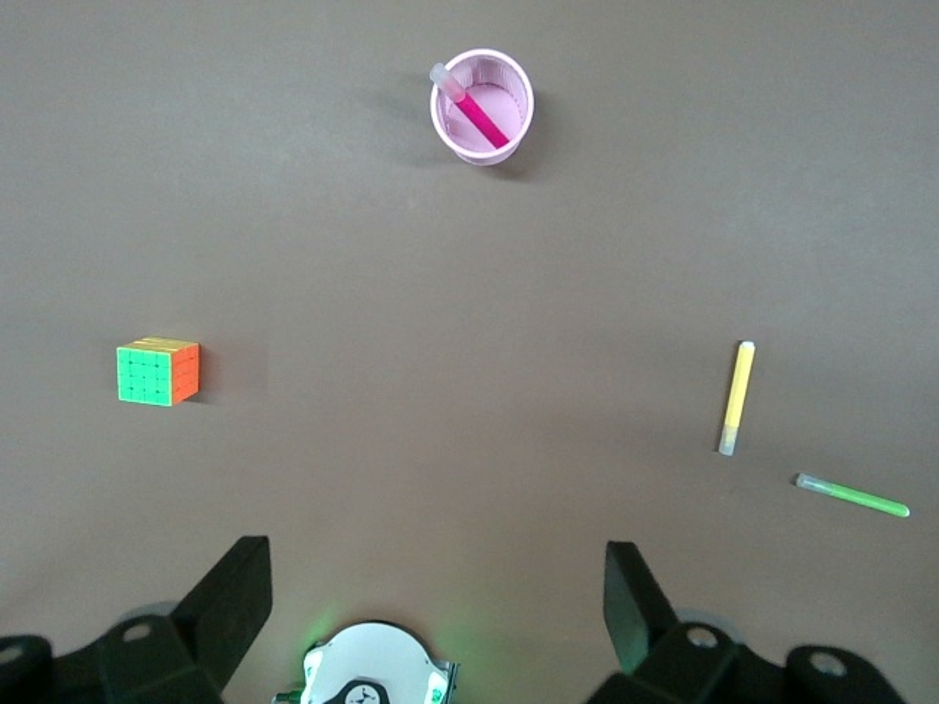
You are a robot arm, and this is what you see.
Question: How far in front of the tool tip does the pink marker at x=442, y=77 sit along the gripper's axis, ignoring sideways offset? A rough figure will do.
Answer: The pink marker at x=442, y=77 is 34 centimetres ahead.

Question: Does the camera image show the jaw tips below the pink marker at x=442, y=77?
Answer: Yes.

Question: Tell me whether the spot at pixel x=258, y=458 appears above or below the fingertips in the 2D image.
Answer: The spot at pixel x=258, y=458 appears above the fingertips in the 2D image.

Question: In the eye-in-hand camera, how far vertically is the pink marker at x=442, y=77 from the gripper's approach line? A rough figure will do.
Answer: Should be 27 centimetres up.

